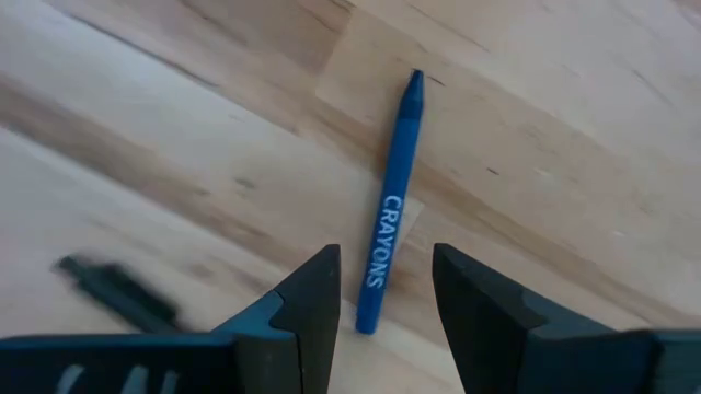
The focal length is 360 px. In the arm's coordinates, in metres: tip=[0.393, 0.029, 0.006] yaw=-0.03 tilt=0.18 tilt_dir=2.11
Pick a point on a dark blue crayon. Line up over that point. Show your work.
Dark blue crayon: pixel (390, 197)
Spot straight below the gripper: (392, 250)
Gap right in the image ≈ -0.002 m
Gap up in the image ≈ 0.017 m
Image right, in the arm's axes = (cos(yaw), sin(yaw)) = (cos(-0.03), sin(-0.03)) = (1.000, -0.030)
Image up, in the arm's axes = (-sin(yaw), cos(yaw)) = (0.030, 1.000)
Move = gap right · image right + gap up · image up = -0.002 · (1.000, -0.030) + 0.017 · (0.030, 1.000) = (-0.001, 0.017) m
Goal = tip + move = (0.393, 0.029) + (-0.001, 0.017) = (0.392, 0.046) m
Length of the move = √((-0.001)² + 0.017²) = 0.017 m
Lined up to begin with (within 0.02 m)? 0.017 < 0.02, so yes
